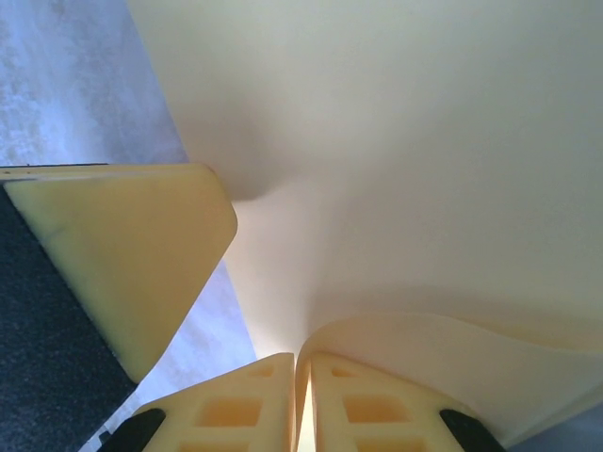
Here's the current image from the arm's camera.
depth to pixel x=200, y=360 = 144 millimeters
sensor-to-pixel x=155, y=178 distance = 70 millimeters
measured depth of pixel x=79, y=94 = 142 millimeters
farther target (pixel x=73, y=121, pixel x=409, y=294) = Pixel x=73, y=121
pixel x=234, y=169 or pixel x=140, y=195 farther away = Pixel x=234, y=169
